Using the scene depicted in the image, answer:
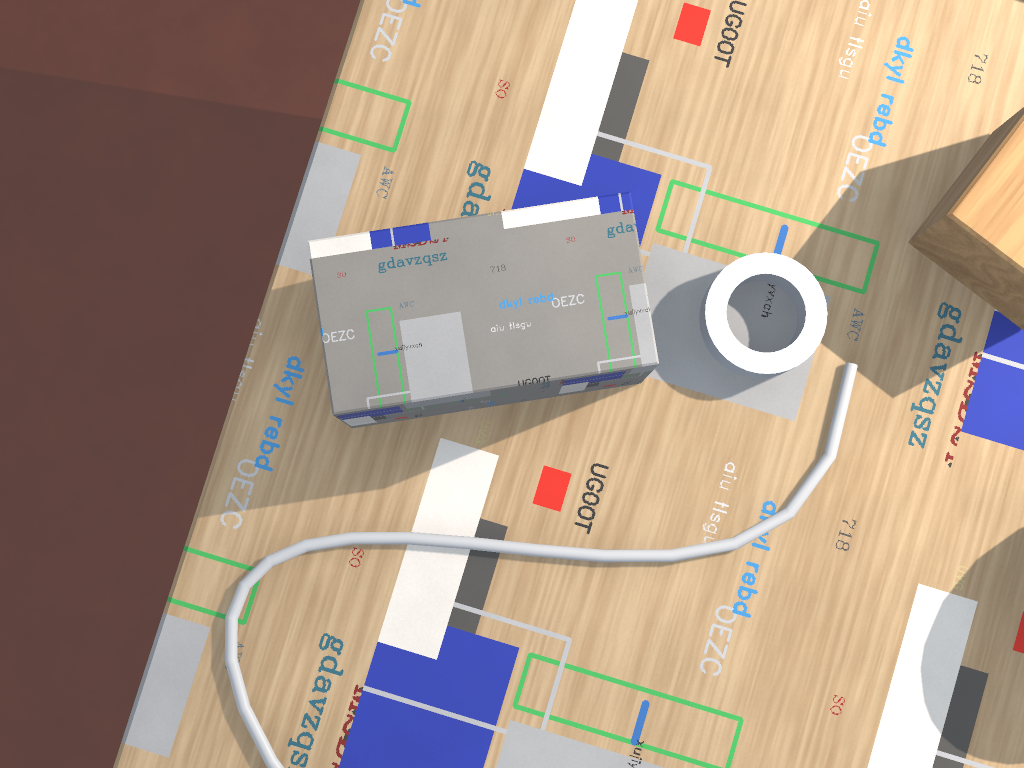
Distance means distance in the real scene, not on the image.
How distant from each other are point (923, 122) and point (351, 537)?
0.294 m

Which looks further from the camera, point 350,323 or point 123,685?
point 123,685

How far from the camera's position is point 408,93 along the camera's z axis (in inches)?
26.03

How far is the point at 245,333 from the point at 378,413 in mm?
1013

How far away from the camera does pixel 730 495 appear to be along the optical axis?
647 millimetres

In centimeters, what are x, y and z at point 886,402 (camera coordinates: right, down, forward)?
(15.4, 0.8, 65.1)

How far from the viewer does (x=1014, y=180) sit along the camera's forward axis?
23.58 inches

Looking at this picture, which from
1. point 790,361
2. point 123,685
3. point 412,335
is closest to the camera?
point 412,335

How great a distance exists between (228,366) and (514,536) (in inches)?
38.65

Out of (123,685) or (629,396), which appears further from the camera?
(123,685)

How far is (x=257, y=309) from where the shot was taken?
1586 millimetres

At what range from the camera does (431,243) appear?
0.577m

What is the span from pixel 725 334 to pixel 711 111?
0.098 m

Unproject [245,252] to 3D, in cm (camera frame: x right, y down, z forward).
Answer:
(-26.9, -13.3, 159.1)

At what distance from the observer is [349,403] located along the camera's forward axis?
57.1cm

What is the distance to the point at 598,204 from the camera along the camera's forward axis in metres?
0.579

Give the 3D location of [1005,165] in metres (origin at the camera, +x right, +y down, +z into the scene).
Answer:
(0.188, -0.083, 0.600)

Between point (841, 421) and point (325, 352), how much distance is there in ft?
0.710

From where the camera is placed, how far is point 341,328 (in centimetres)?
57.4

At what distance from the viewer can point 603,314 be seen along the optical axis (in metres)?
0.575

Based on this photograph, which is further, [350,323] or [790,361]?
[790,361]

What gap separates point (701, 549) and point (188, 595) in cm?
20.9

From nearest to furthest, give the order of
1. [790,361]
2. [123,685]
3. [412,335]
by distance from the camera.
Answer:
[412,335] < [790,361] < [123,685]
